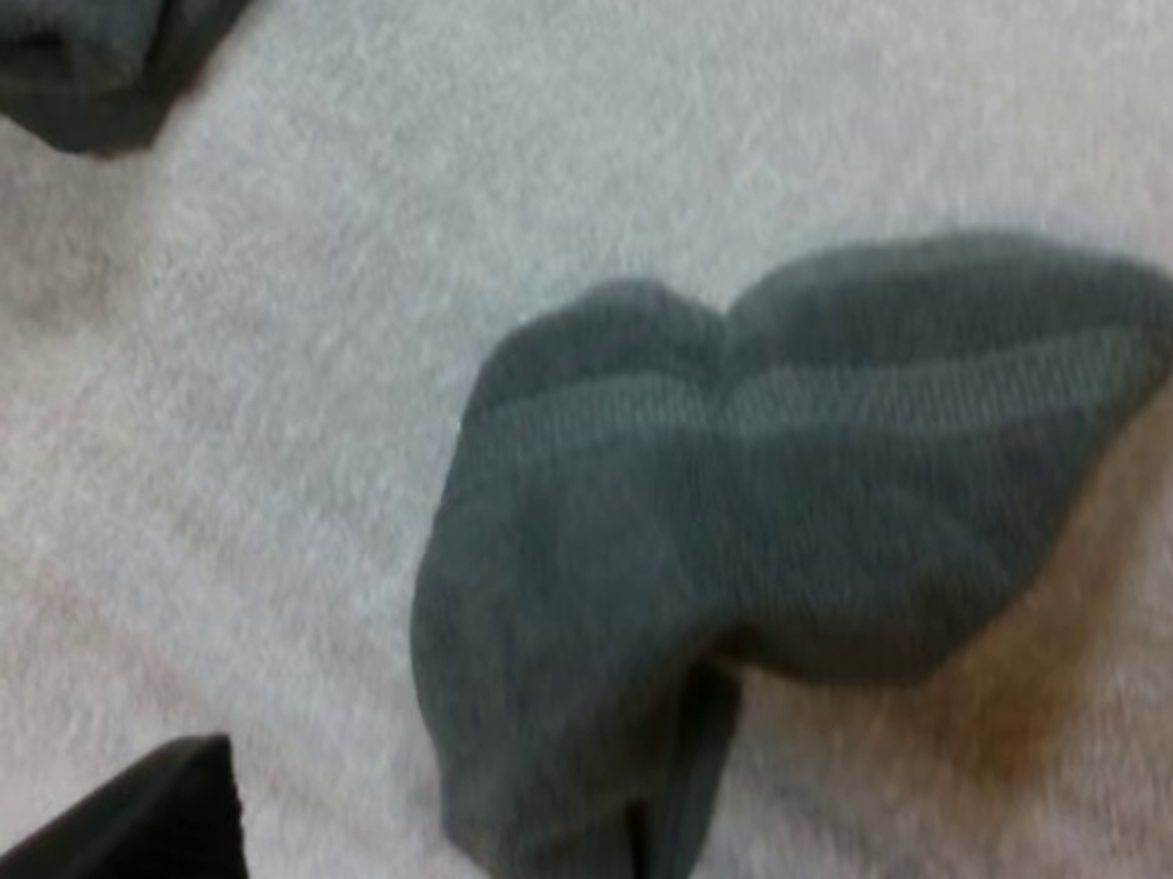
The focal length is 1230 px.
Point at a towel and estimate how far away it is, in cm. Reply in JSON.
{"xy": [806, 483], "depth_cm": 32.3}
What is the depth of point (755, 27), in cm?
41.7
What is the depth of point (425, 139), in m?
0.421
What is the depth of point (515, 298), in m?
0.407
